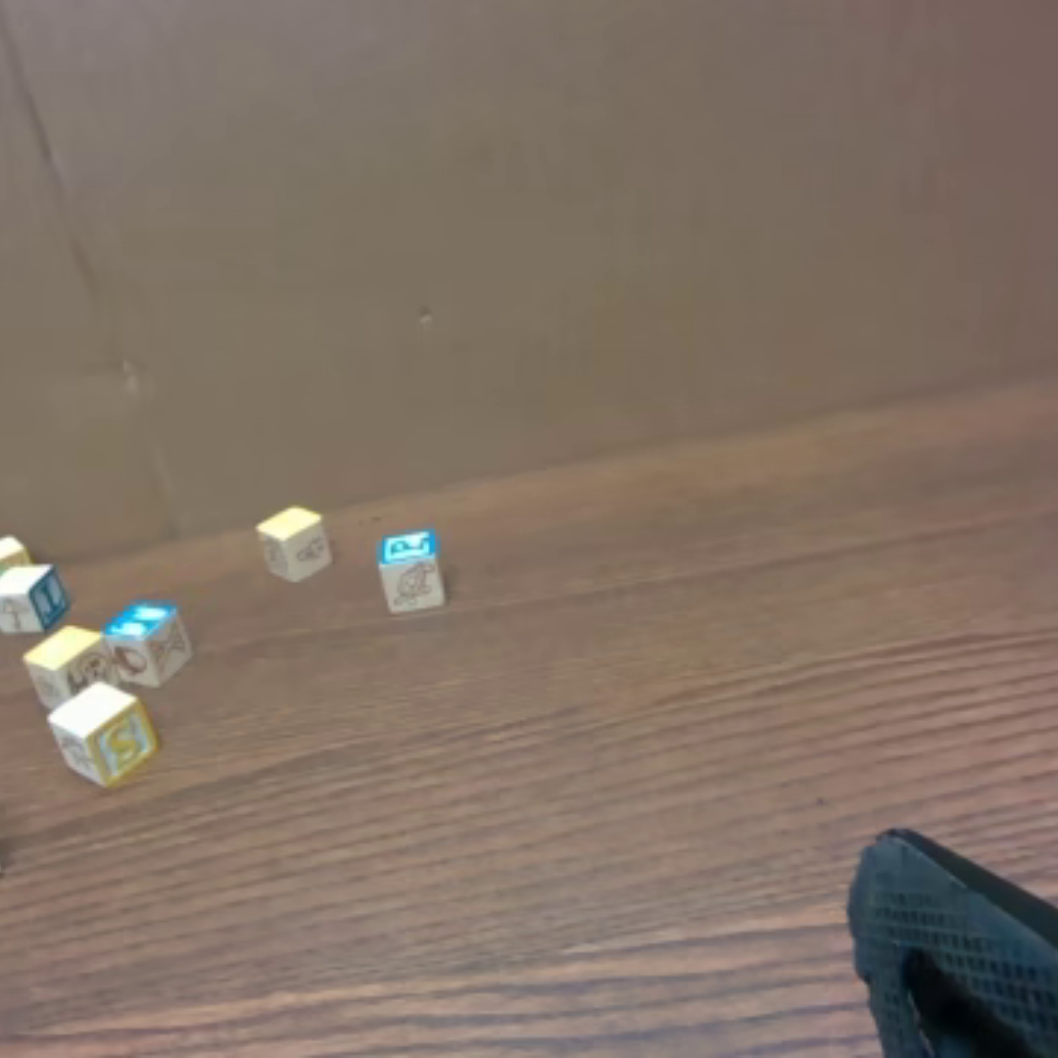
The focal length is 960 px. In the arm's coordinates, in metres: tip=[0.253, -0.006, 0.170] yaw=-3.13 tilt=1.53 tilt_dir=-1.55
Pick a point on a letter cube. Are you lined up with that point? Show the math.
Letter cube: pixel (409, 553)
Where the gripper would land if lowered straight down: below the image
Gap right in the image ≈ -0.028 m
Gap up in the image ≈ 0.357 m
Image right, in the arm's axes = (cos(yaw), sin(yaw)) = (cos(-3.13), sin(-3.13)) = (-1.000, -0.012)
Image up, in the arm's axes = (-sin(yaw), cos(yaw)) = (0.012, -1.000)
Move = gap right × image right + gap up × image up = -0.028 × (-1.000, -0.012) + 0.357 × (0.012, -1.000) = (0.032, -0.357) m
Target = tip + move = (0.253, -0.006) + (0.032, -0.357) = (0.285, -0.363) m
Distance to move = √(0.032² + (-0.357)²) = 0.358 m
Lined up (within 0.02 m)? 0.358 ≥ 0.02, so no
